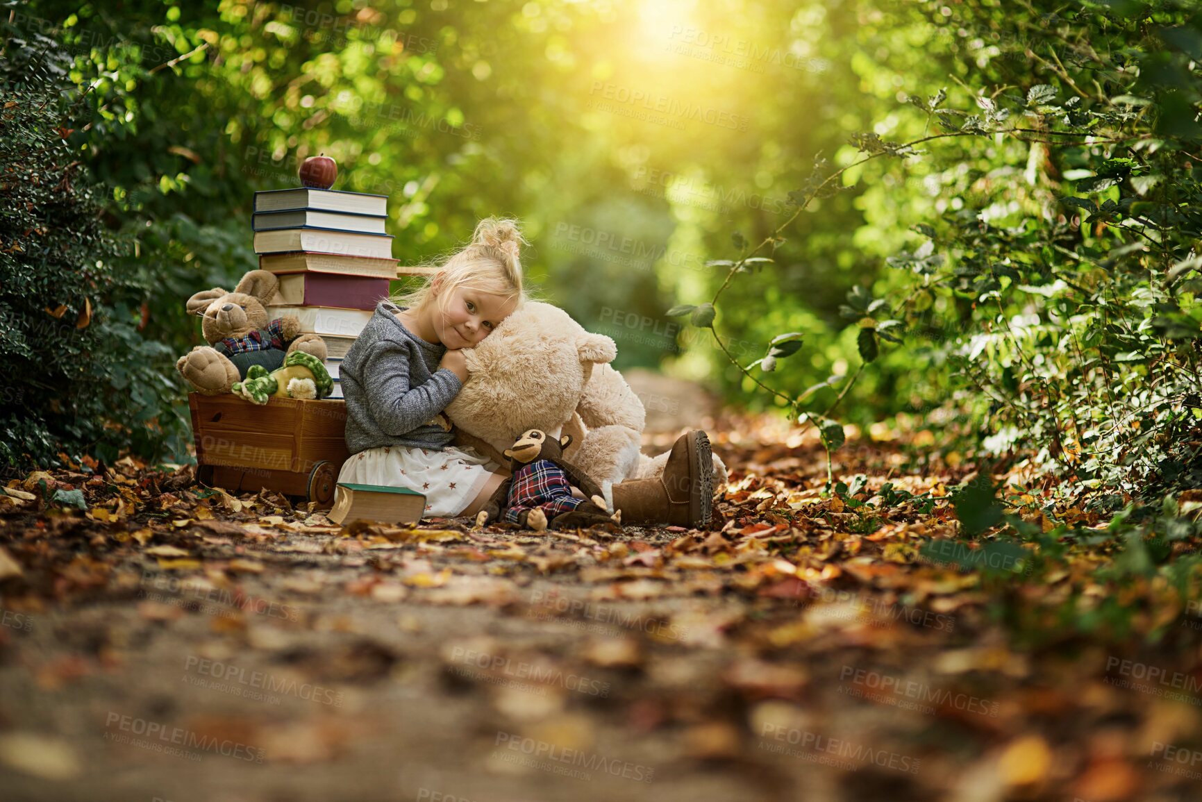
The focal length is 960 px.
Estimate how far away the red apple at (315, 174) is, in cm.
419.5
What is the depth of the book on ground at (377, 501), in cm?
341.0
